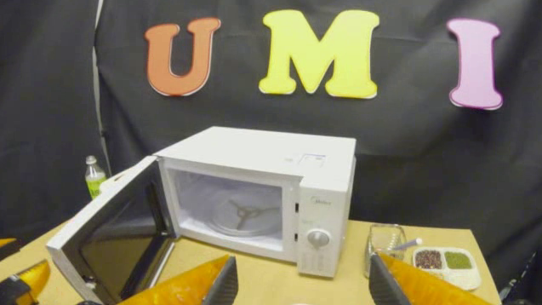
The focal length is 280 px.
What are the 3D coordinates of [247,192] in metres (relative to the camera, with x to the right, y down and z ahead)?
(-0.060, 0.111, 0.673)

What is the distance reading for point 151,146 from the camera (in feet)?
3.047

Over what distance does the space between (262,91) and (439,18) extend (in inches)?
24.19

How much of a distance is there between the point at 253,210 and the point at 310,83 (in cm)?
45.5

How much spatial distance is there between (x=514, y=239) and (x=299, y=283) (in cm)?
81.2

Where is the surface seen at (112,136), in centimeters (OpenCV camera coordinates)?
(-62.9, -7.1, 95.4)

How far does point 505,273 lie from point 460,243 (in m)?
0.493

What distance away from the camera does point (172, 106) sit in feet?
2.959

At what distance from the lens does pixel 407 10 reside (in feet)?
2.068

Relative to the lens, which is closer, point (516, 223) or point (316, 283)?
point (316, 283)

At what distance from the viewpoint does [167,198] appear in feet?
1.980

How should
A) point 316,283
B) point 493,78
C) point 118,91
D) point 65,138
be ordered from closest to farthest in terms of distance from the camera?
point 316,283 → point 493,78 → point 65,138 → point 118,91

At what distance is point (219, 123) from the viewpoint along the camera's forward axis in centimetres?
87.4

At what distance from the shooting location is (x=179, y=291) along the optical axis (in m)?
0.103

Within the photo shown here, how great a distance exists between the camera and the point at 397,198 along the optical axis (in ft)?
2.563

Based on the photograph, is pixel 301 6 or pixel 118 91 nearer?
pixel 301 6

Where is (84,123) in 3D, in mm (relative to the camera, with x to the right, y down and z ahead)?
(-640, -110, 773)

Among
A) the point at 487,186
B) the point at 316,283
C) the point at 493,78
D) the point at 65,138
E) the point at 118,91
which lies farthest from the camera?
the point at 118,91

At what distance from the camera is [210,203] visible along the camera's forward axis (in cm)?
69.4

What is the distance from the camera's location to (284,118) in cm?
85.6

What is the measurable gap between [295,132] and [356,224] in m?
0.369

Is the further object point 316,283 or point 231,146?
point 231,146

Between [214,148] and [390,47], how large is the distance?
57.7cm
